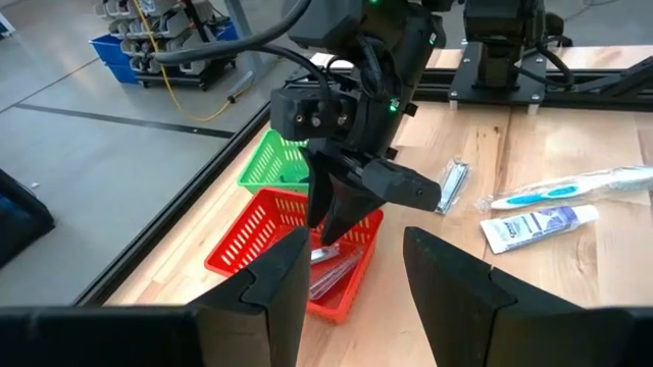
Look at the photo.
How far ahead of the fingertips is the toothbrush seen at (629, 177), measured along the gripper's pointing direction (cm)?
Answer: ~22.2 cm
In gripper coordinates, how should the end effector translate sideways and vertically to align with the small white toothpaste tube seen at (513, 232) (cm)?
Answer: right: 17.3 cm and down: 9.9 cm
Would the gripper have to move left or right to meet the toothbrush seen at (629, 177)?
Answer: right
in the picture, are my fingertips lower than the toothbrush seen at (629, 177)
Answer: yes
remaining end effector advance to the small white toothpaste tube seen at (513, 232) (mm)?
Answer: ~195 mm
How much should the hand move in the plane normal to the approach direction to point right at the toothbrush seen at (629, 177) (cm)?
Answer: right: 29.6 cm and down: 5.1 cm
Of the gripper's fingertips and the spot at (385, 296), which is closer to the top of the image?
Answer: the gripper's fingertips
